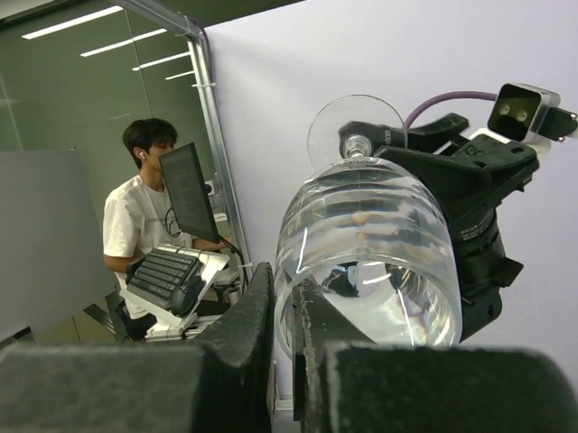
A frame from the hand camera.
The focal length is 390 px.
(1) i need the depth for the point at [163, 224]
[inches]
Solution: It's 66.8 in away.
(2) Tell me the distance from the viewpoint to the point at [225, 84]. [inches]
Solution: The point at [225, 84] sits about 35.2 in away.
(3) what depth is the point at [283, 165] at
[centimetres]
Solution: 90.0 cm or so.
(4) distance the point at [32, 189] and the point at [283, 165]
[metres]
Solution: 1.973 m or so.
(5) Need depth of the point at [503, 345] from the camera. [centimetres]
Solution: Depth: 86.6 cm.
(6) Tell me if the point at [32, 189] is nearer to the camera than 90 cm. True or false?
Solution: False
